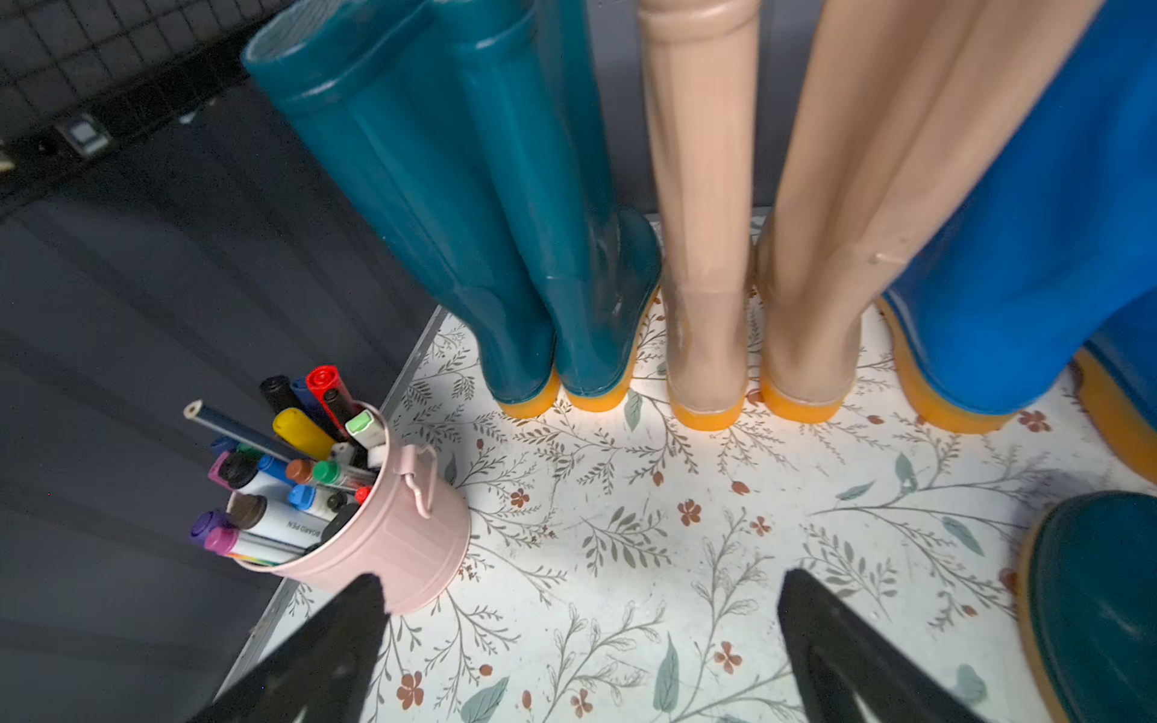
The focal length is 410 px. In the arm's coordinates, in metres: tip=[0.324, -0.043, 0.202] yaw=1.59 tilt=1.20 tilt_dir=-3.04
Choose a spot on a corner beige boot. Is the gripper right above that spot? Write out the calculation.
Corner beige boot: at (925, 81)
Spot straight below the gripper: (640, 680)
Gap right in the picture ≈ 0.129 m
Gap up in the picture ≈ 0.135 m
Picture right, in the arm's axes = (cos(yaw), sin(yaw)) = (cos(1.59), sin(1.59)) = (-0.019, 1.000)
Picture up, in the arm's axes = (-sin(yaw), cos(yaw)) = (-1.000, -0.019)
Move = gap right × picture right + gap up × picture up = 0.129 × (-0.019, 1.000) + 0.135 × (-1.000, -0.019) = (-0.137, 0.126) m
New position = tip + move = (0.324, -0.043) + (-0.137, 0.126) = (0.187, 0.083) m
Length of the move = √((-0.137)² + 0.126²) = 0.186 m
Lined up (within 0.02 m)? 0.186 ≥ 0.02, so no
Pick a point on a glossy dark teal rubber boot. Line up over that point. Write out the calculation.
Glossy dark teal rubber boot: at (351, 66)
Spot straight below the gripper: (640, 680)
Gap right in the picture ≈ -0.069 m
Gap up in the picture ≈ 0.145 m
Picture right, in the arm's axes = (cos(yaw), sin(yaw)) = (cos(1.59), sin(1.59)) = (-0.019, 1.000)
Picture up, in the arm's axes = (-sin(yaw), cos(yaw)) = (-1.000, -0.019)
Move = gap right × picture right + gap up × picture up = -0.069 × (-0.019, 1.000) + 0.145 × (-1.000, -0.019) = (-0.144, -0.072) m
New position = tip + move = (0.324, -0.043) + (-0.144, -0.072) = (0.180, -0.115) m
Length of the move = √((-0.144)² + (-0.072)²) = 0.161 m
Lined up before the move (within 0.02 m)? 0.161 ≥ 0.02, so no
